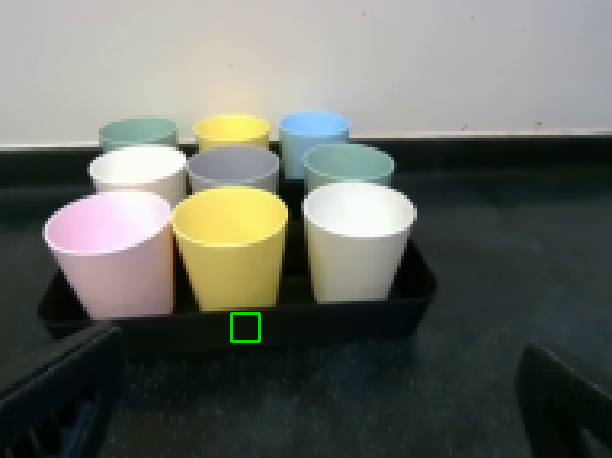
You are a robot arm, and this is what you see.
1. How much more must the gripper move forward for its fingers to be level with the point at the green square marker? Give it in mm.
~147mm
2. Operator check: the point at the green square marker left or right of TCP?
Left
